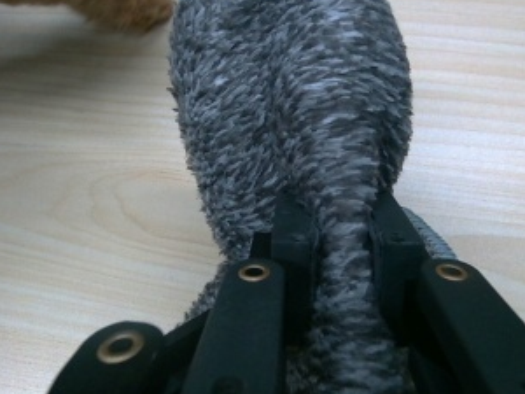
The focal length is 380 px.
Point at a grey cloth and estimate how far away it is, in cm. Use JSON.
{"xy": [294, 126], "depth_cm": 8.8}
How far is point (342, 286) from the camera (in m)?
0.079
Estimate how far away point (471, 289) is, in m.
0.065
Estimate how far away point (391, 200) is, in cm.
9.1
